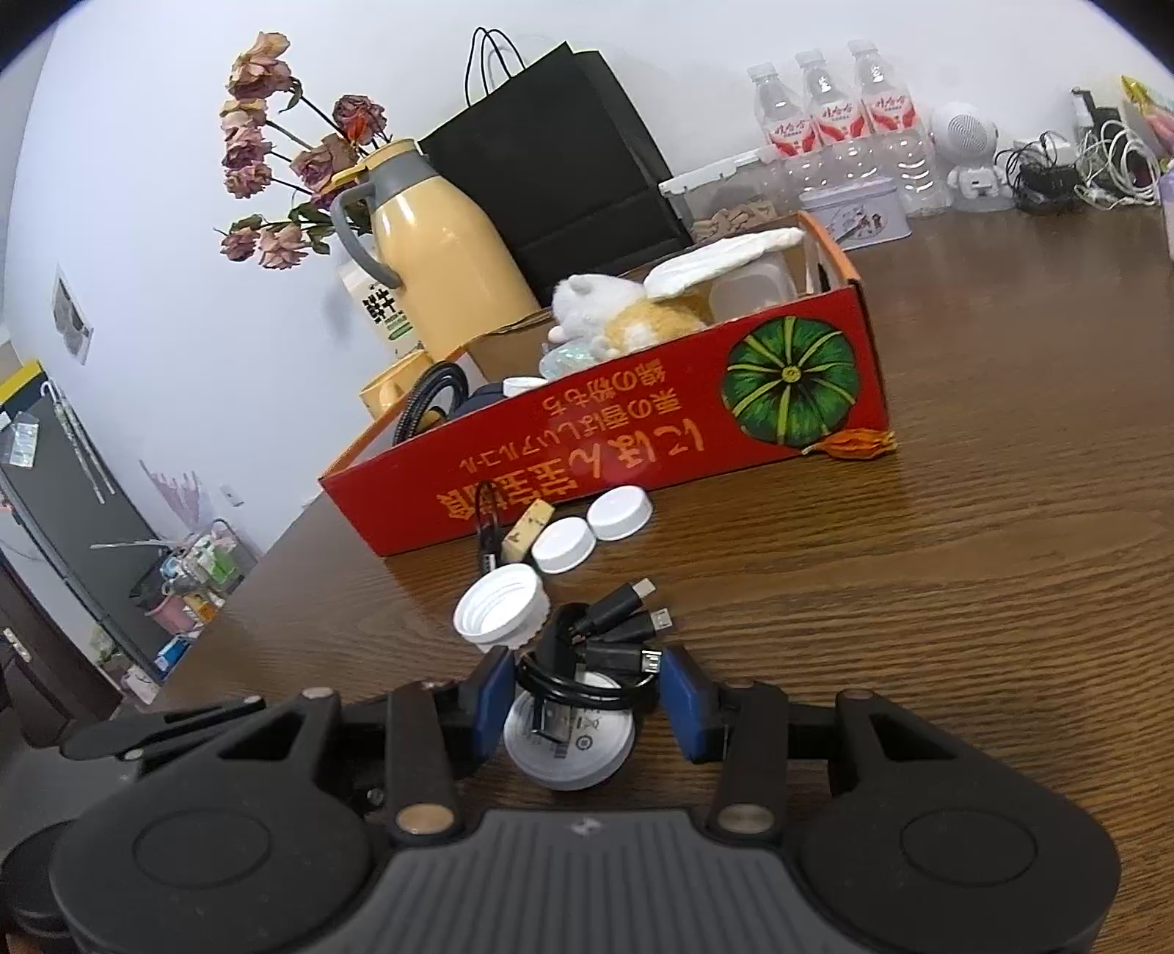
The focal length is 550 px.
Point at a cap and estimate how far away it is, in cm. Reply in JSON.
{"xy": [621, 511], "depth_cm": 24.7}
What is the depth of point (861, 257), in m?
0.423
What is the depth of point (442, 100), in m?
0.579
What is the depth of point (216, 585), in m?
1.549
